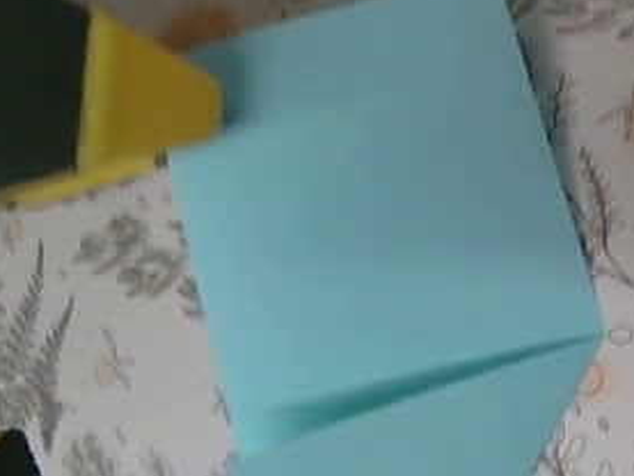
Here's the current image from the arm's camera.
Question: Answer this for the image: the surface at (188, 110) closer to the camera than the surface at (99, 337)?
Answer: Yes.

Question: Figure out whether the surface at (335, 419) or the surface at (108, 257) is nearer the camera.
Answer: The surface at (335, 419), I think.

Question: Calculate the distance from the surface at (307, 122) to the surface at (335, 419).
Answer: Just about 7.7 centimeters.

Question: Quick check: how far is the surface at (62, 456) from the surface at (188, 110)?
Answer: The distance is about 14.2 centimeters.

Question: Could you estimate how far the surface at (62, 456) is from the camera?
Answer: Estimated at 31.2 centimeters.

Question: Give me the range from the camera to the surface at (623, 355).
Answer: 21.3 centimeters or so.

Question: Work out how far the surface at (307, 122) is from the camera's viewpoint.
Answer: 24.1 centimeters, roughly.

